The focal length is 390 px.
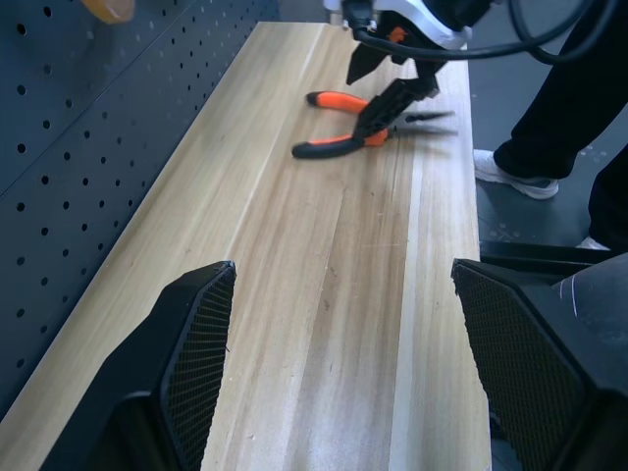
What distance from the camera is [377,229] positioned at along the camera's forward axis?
0.311 meters

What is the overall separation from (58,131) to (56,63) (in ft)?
0.137

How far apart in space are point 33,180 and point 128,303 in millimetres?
103

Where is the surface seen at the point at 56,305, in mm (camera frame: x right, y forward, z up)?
(-181, 268, -48)

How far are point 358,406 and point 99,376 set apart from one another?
0.648 feet

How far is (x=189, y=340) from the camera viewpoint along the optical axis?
6.9 cm

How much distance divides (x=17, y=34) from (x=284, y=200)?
203mm

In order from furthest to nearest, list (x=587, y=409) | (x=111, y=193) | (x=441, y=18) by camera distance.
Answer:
(x=111, y=193), (x=441, y=18), (x=587, y=409)

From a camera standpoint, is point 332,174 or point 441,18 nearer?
point 441,18

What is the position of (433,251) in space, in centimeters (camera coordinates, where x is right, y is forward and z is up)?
(9.1, 29.5, -1.1)

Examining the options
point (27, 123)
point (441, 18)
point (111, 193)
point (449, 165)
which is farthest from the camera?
point (449, 165)

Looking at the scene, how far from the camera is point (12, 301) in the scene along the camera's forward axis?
0.236 metres

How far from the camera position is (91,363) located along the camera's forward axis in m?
0.257

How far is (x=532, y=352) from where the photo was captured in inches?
2.69

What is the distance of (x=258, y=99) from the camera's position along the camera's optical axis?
43.6 cm

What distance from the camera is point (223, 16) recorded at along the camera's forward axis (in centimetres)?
45.5

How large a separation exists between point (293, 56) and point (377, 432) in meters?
0.444

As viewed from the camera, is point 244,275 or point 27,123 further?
point 244,275

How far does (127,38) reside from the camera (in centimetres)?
29.5

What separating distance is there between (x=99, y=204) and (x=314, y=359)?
20.6 centimetres

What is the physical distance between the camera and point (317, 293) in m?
0.279

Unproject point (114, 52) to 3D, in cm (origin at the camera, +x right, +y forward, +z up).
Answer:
(-14.9, 28.4, 13.8)

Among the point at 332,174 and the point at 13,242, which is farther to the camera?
the point at 332,174
